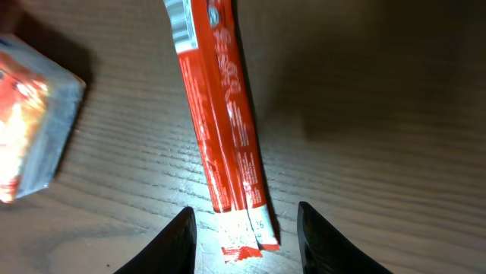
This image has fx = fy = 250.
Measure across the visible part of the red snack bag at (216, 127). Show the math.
Real size ~ 2.8 cm
Endpoints: (196, 132), (251, 119)
Apparent size = sqrt((251 - 196)**2 + (132 - 119)**2) = 57 px
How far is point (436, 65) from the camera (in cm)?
11.1
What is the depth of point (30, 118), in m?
0.114
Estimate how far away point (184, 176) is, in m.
0.141
